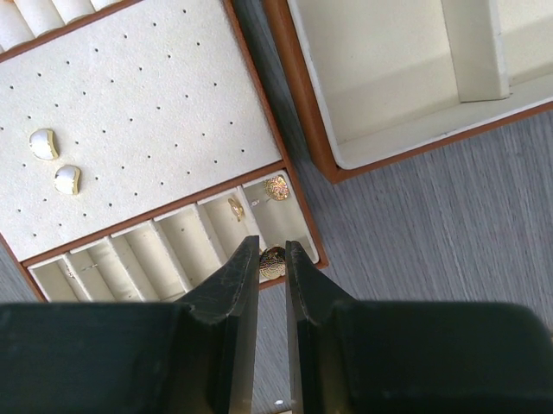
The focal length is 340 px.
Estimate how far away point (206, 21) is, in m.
0.15
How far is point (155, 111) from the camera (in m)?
0.16
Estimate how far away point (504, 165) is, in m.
0.19
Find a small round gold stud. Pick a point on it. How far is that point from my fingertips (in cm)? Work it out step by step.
Where the fingertips would meet: pixel (271, 247), depth ≈ 14.9 cm
Small round gold stud: pixel (271, 260), depth ≈ 14.7 cm
Forward = object depth - fingertip depth = 14.7 - 14.9 = -0.2 cm
Right of the fingertips ≈ 0.0 cm
Down from the fingertips ≈ 0.6 cm
Distance = sqrt(forward^2 + right^2 + down^2) = sqrt((-0.2)^2 + 0.0^2 + 0.6^2) = 0.6 cm
